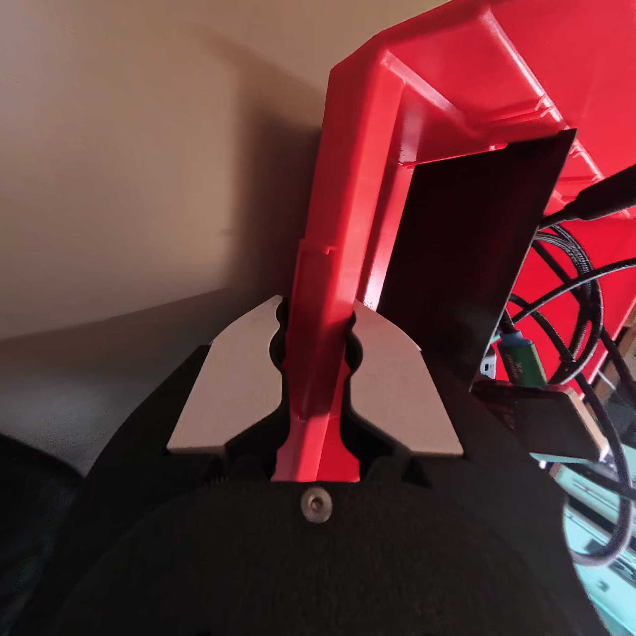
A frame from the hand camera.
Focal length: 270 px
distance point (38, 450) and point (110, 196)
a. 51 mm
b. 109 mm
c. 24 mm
b.
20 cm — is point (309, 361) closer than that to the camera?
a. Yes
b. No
a.
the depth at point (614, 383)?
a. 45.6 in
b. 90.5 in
a.
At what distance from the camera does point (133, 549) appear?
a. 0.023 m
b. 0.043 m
b.
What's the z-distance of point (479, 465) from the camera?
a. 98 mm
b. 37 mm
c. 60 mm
c.
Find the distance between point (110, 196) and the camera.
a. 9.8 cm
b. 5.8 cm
a.
